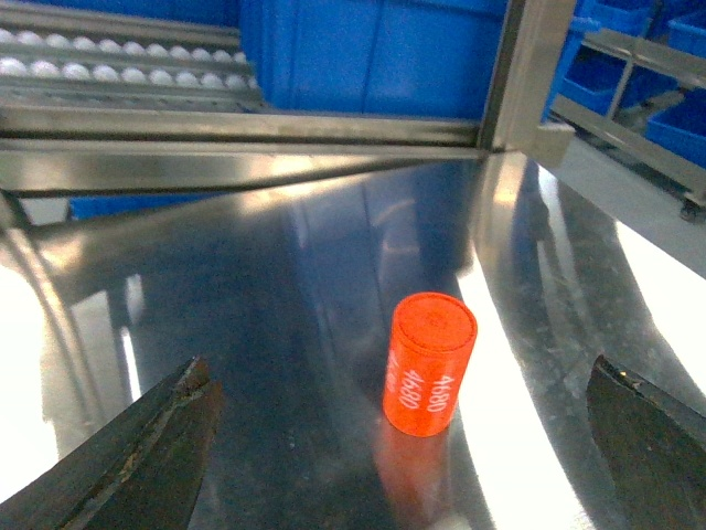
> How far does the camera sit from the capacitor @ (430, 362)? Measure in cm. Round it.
Maybe 23 cm.
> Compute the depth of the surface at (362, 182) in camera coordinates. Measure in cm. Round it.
Depth: 54 cm.
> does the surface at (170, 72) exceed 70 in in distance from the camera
No.
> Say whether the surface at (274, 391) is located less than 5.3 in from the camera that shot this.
No.
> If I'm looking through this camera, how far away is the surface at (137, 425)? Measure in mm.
75 mm, roughly.
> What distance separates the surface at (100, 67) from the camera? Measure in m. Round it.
0.65 m or so.
